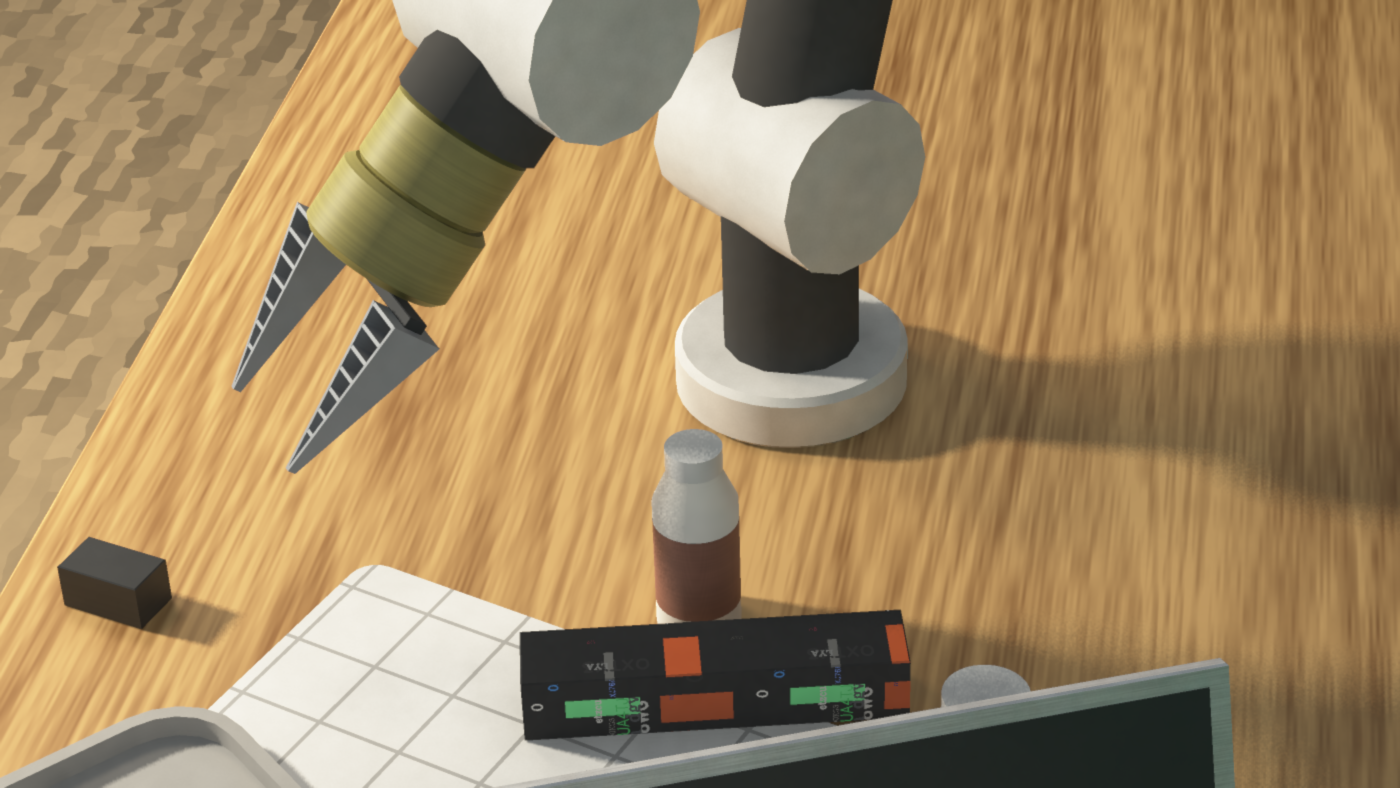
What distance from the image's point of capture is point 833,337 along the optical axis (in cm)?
171.6

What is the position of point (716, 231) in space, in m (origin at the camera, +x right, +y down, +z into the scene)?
(0.011, -0.104, 1.914)

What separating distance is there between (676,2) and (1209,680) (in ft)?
1.41

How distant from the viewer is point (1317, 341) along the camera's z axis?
179.4 cm

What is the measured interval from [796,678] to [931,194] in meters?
0.53

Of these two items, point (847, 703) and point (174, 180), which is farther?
point (174, 180)

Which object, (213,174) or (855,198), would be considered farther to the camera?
(213,174)

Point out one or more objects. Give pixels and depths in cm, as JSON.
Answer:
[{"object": "box", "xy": [714, 674], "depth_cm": 149.8}]

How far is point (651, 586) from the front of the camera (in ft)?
5.31

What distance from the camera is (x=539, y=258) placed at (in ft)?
6.21

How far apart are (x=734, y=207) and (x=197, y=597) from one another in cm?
36.2

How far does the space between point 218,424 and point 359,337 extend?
31.8cm

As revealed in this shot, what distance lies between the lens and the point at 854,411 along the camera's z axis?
1712mm

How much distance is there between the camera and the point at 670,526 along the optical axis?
5.049ft

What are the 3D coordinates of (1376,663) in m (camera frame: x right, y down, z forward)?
(0.350, 0.140, 1.551)

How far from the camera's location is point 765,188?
1.62 meters

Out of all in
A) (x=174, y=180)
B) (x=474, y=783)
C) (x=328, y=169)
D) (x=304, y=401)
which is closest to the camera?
(x=474, y=783)

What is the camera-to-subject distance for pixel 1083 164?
6.464ft
